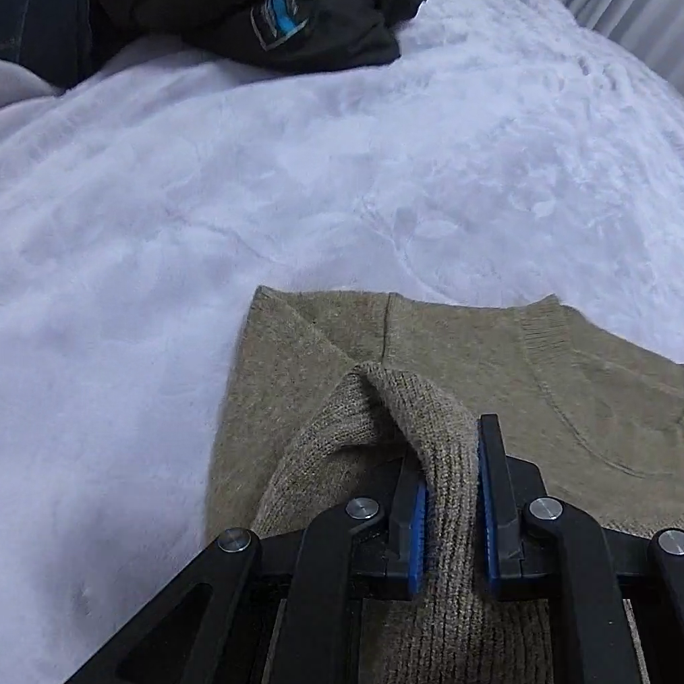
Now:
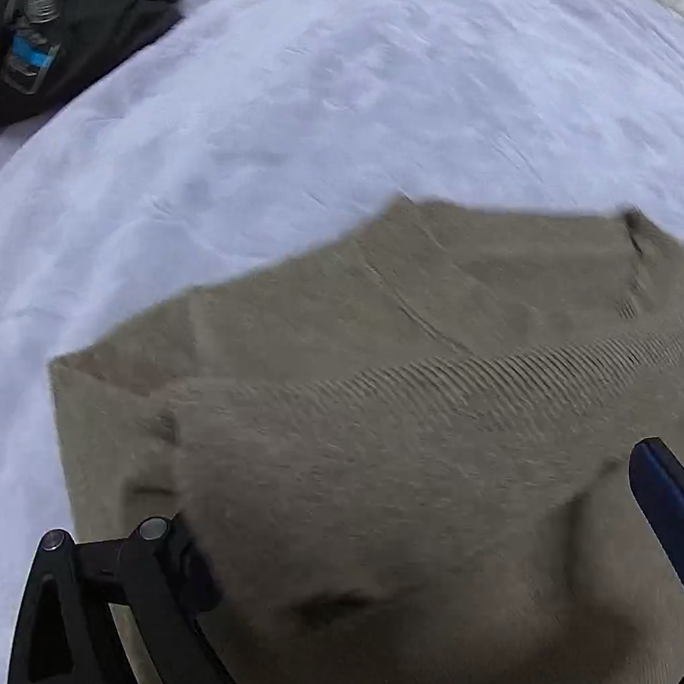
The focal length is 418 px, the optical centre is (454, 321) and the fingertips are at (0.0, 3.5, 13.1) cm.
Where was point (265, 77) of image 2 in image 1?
[468, 153]
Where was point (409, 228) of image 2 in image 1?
[552, 322]
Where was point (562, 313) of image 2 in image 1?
[631, 422]
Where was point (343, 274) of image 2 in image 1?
[503, 335]
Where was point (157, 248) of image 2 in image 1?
[367, 249]
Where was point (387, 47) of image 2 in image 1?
[560, 169]
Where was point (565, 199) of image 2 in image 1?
[654, 343]
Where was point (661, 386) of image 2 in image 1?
[677, 502]
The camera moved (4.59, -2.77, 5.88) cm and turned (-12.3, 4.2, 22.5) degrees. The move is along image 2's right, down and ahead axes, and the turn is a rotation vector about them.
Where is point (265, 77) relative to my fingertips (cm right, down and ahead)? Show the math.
Same point in image 1: (468, 153)
Lens distortion: too large to triangulate
Estimated depth ≈ 21.3 cm
Right of the camera ≈ -12.0 cm
Down from the camera ≈ -15.5 cm
From the fingertips = (right, down, depth) − fingertips = (-12.0, -15.5, 21.3) − (0.0, 3.5, 13.1) = (-12.0, -19.0, 8.2) cm
Between the fingers? no
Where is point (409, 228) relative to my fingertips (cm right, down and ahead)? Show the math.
Same point in image 1: (552, 322)
Lens distortion: small
Corrected for the turn = (552, 322) rotated by (12.3, -4.2, -22.5) degrees = (499, 201)
Parallax in x = 499 − 409 = 90 px
Pixels from centre = 499 − 454 = 45 px
Depth = (focal length × move right − pixels from centre × move ahead) / parallax = (418 × 4.59 − 45 × 5.88) / 90 = (1918.62 − 264.6) / 90 = 1654.02 / 90 = 18.4 cm
Right of the camera = (x − centre x) × depth / focal length = (409 − 454) × 18.4 / 418 = -2.0 cm
Down from the camera = (y − centre y) × depth / focal length = (228 − 321) × 18.4 / 418 = -4.1 cm
From the fingertips = (right, down, depth) − fingertips = (-2.0, -4.1, 18.4) − (0.0, 3.5, 13.1) = (-2.0, -7.6, 5.3) cm
Between the fingers? no
